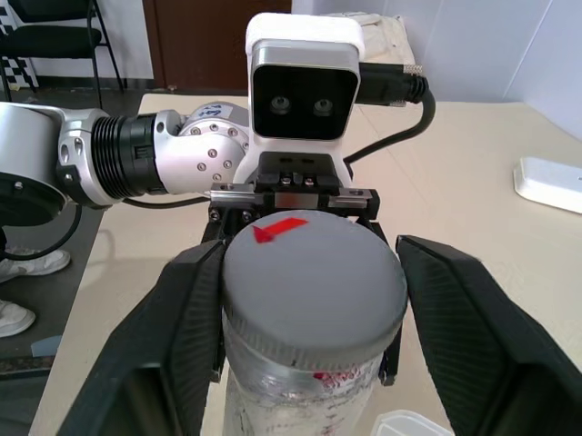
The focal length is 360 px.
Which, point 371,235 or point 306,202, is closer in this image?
point 371,235

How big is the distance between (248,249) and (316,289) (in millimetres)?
21

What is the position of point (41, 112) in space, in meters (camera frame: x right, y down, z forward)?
(-0.162, -0.068, 0.236)

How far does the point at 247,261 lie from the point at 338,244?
26mm

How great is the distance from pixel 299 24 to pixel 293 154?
0.179ft

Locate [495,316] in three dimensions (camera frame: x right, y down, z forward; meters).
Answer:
(0.036, 0.018, 0.062)

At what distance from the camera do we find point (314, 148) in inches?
6.63

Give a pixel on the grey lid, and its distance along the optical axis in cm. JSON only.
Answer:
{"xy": [313, 282], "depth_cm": 8.9}

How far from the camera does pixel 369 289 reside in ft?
0.295

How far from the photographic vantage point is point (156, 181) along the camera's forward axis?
0.795 feet

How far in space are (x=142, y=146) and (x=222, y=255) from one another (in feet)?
0.552

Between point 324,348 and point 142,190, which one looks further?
point 142,190

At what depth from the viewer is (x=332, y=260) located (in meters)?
0.096

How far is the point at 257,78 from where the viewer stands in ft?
0.429

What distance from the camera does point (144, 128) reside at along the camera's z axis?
23.4 centimetres

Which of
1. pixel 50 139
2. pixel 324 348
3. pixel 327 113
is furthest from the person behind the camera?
pixel 50 139

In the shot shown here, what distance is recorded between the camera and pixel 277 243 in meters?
0.099

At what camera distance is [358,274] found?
93mm
